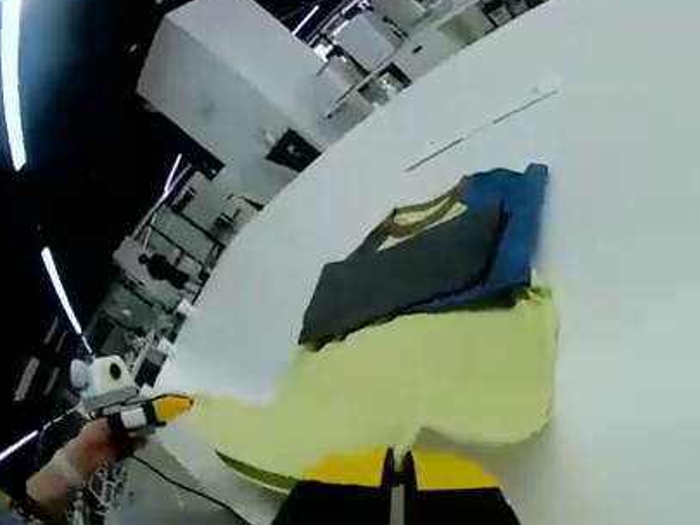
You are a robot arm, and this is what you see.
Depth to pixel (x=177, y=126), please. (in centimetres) Looking through the camera, pixel (x=177, y=126) is about 321.6 centimetres away.
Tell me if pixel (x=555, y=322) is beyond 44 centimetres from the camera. no
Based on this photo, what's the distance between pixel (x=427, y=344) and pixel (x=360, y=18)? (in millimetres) The segment joining pixel (x=427, y=344) and pixel (x=360, y=18) has a length of 2490 millimetres.
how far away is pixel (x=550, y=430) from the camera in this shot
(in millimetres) From the viewpoint of this photo, pixel (x=550, y=430) is 170 millimetres away.
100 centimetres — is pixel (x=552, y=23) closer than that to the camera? yes
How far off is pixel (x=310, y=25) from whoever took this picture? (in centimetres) Looking through the camera, pixel (x=310, y=25) is about 521.3 centimetres away.
